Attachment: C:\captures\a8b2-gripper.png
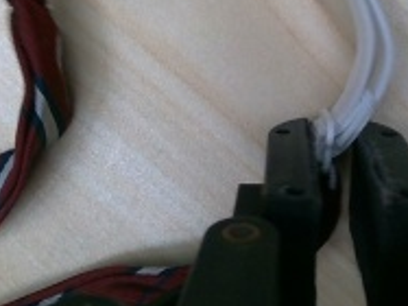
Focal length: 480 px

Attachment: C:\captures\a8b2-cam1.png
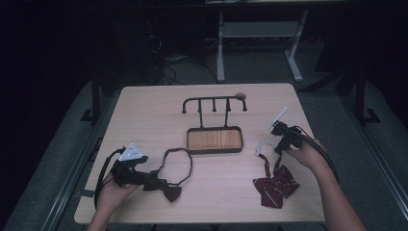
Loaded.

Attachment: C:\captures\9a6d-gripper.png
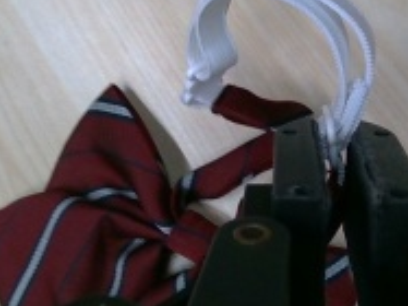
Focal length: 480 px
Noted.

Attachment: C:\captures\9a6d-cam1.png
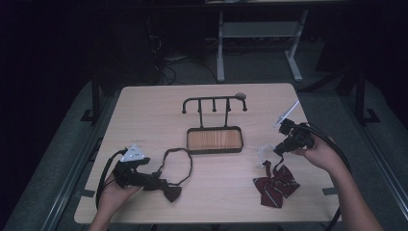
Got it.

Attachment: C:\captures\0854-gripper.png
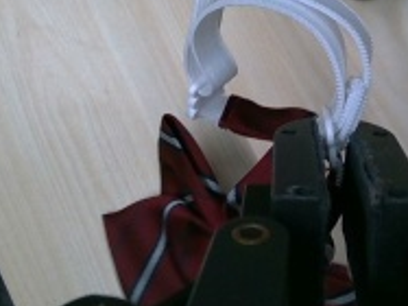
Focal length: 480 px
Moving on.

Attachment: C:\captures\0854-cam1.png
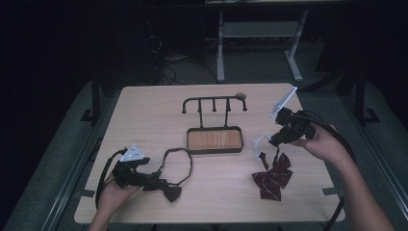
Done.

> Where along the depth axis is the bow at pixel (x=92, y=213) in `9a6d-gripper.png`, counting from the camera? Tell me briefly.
Approximately 19.0 cm.
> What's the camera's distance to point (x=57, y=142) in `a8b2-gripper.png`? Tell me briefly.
Estimated at 11.8 cm.
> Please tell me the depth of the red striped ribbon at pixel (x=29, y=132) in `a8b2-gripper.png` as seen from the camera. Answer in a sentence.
The camera is 11.3 cm from the red striped ribbon at pixel (x=29, y=132) in `a8b2-gripper.png`.
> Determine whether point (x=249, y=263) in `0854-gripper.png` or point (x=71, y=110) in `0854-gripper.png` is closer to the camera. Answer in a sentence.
Point (x=249, y=263) in `0854-gripper.png` sits closer.
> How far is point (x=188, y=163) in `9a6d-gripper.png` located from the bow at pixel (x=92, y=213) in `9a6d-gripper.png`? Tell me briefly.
Straight line: 4.0 cm.
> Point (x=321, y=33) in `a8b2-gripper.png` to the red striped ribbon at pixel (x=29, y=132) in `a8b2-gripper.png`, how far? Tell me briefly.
Looks like 6.9 cm.
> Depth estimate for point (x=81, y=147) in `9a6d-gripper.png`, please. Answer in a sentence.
I'd say 19.8 cm.
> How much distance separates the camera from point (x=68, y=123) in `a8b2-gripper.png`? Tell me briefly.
11.6 cm or so.
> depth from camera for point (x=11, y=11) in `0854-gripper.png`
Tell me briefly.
Looks like 28.0 cm.
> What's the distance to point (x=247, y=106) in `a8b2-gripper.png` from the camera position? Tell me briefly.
11.0 cm.
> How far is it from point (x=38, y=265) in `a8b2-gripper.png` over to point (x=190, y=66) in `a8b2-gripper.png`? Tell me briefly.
~6.1 cm
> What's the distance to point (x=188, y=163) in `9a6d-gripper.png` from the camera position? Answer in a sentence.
The camera is 19.5 cm from point (x=188, y=163) in `9a6d-gripper.png`.
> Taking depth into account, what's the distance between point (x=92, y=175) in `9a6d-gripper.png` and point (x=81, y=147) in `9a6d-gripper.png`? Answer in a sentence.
It comes to 1.2 cm.
